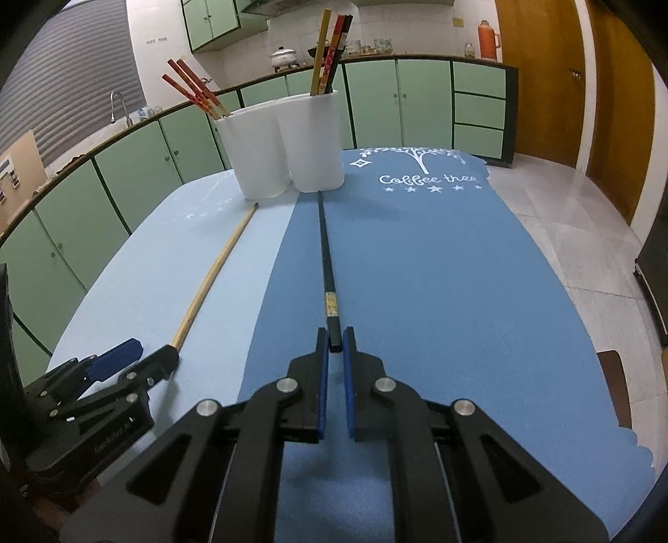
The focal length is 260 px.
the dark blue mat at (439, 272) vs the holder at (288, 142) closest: the dark blue mat
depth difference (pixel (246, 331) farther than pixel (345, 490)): 80 mm
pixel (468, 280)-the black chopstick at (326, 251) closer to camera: pixel (468, 280)
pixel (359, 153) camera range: 392 mm
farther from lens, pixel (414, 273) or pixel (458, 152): pixel (458, 152)
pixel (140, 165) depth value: 1065 mm
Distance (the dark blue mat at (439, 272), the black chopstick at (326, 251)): 93 mm
